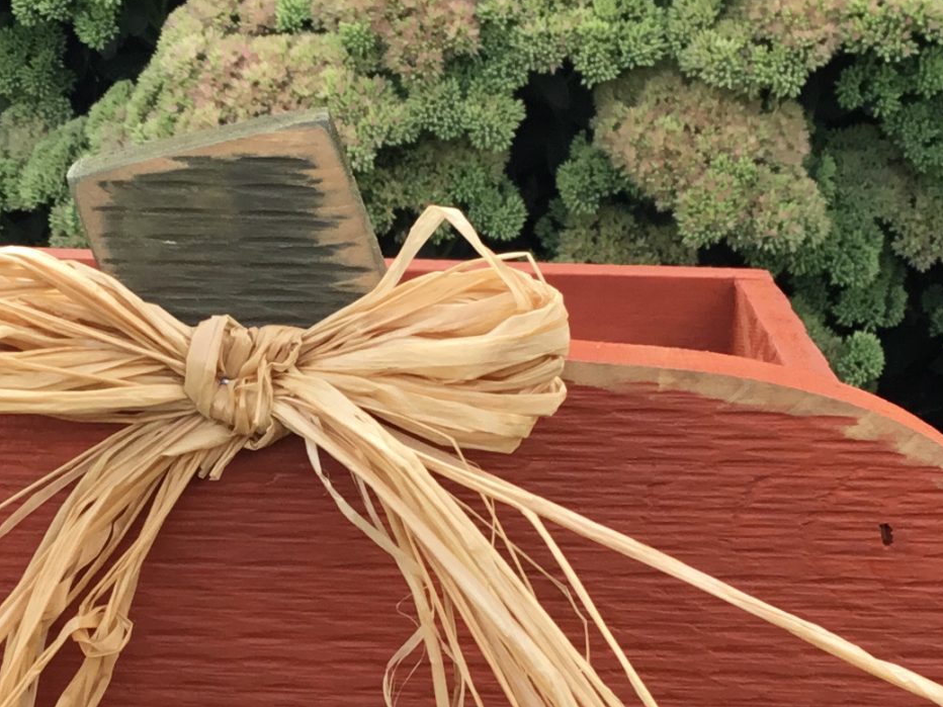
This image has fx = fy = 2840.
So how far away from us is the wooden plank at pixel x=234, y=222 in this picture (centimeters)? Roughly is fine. 65 cm.
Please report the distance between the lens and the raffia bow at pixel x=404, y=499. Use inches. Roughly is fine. 25 in.
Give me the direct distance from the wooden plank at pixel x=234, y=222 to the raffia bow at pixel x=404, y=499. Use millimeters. 76 mm.
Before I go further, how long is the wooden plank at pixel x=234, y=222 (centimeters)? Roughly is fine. 7 cm.
